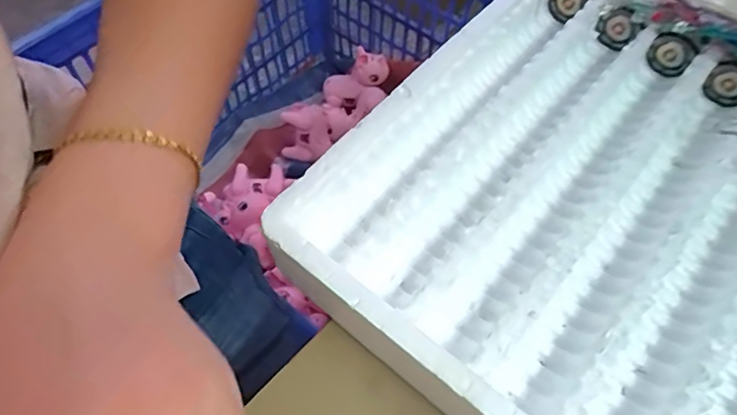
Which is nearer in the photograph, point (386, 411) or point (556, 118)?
point (386, 411)

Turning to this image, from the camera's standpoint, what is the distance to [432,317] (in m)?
0.217

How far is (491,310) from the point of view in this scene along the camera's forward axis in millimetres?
231

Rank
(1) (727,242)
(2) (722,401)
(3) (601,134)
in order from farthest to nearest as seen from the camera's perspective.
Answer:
(3) (601,134), (1) (727,242), (2) (722,401)

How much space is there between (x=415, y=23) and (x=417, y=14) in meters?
0.025

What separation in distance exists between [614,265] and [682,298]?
32 millimetres

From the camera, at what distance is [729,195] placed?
260 mm

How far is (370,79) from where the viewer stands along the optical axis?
1.164m

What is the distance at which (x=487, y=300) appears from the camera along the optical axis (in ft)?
0.769

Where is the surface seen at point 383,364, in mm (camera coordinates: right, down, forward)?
(6, 67, 228)

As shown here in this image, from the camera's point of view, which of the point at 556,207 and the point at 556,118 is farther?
the point at 556,118

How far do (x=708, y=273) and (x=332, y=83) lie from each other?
1.050m

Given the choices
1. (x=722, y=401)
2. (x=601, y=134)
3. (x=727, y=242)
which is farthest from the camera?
(x=601, y=134)

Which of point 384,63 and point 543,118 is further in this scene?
point 384,63

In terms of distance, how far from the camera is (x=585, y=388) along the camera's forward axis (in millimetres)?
194

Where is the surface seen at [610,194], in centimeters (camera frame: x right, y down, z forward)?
(10.7, -0.6, 23.7)

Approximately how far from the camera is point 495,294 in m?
0.236

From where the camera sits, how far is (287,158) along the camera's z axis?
1158 millimetres

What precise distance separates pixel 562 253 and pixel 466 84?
0.112m

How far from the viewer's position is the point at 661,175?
26.9 cm

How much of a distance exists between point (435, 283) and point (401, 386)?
0.048 metres

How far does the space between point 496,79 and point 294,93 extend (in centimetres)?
104.0

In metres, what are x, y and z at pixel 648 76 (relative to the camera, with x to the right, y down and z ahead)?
(0.158, -0.074, 0.303)
